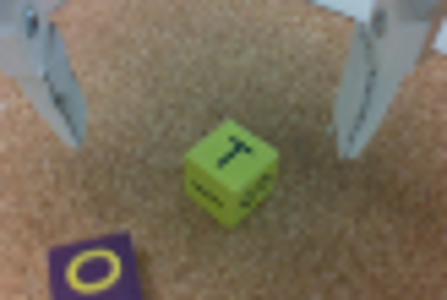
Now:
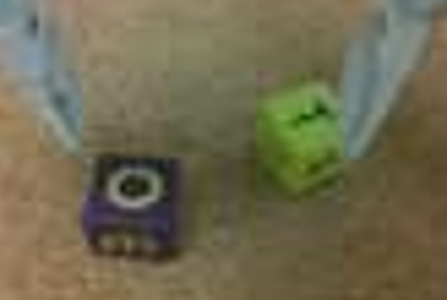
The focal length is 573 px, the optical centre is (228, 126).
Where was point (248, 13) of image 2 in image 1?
[136, 74]
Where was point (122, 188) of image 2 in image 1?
[83, 275]
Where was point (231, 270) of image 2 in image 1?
out of view
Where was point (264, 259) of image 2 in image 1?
[227, 297]
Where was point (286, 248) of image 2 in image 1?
[243, 280]
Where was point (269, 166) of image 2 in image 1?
[204, 210]
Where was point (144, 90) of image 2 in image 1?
[62, 173]
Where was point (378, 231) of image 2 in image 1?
[315, 239]
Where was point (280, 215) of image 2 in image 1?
[228, 252]
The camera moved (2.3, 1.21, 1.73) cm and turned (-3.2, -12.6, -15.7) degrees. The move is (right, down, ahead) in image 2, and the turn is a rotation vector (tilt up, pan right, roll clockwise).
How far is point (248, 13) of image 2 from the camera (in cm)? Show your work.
Match in image 1: (136, 74)
Lens distortion: small
Without the rotation = (136, 74) rotated by (3.2, 12.6, 15.7) degrees = (283, 37)
Shift in x = 283 - 248 = 35 px
Pixels from centre = 283 - 228 = 55 px
Depth = (focal length × move right - pixels from centre × move ahead) / shift = (573 × 2.3 - 55 × 1.73) / 35 = (1317.9 - 95.15) / 35 = 1222.75 / 35 = 34.9 cm
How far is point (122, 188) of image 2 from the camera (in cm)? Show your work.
Match in image 1: (83, 275)
Lens distortion: small
Without the rotation = (83, 275) rotated by (3.2, 12.6, 15.7) degrees = (183, 211)
Shift in x = 183 - 122 = 61 px
Pixels from centre = 183 - 228 = -45 px
Depth = (focal length × move right - pixels from centre × move ahead) / shift = (573 × 2.3 - (-45) × 1.73) / 61 = (1317.9 - (-77.85)) / 61 = 1395.75 / 61 = 22.9 cm
